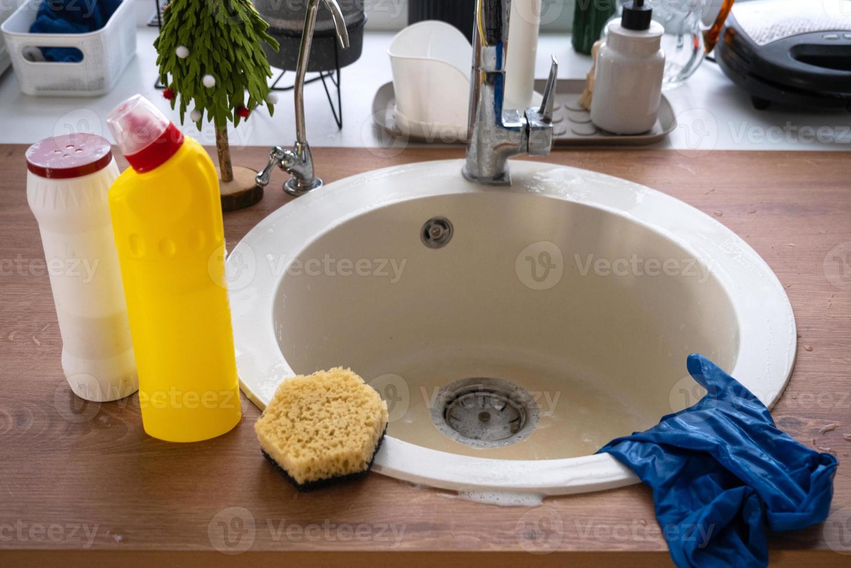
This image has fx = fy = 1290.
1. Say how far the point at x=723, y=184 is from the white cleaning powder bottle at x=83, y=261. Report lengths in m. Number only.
0.71
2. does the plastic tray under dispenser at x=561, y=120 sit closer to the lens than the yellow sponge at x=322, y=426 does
no
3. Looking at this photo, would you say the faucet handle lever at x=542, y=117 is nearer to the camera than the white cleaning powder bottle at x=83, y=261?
no
